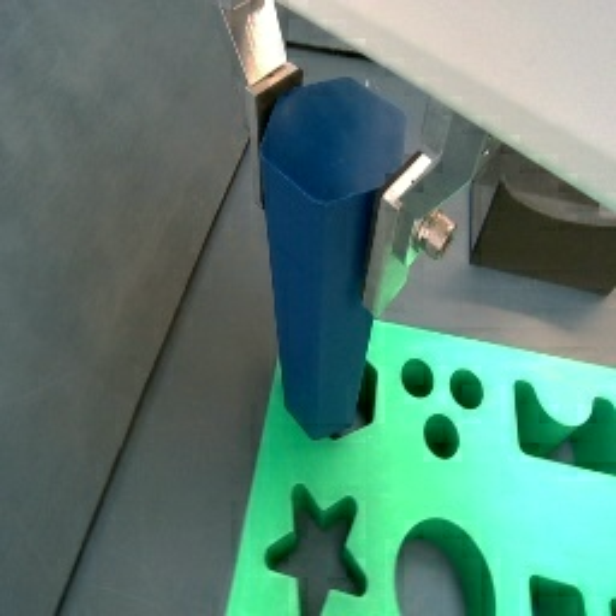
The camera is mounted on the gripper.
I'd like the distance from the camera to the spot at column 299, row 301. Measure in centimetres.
15.5 centimeters.

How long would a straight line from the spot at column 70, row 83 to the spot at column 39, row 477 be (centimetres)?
21.5 centimeters.

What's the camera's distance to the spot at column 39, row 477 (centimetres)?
24.1 centimeters.

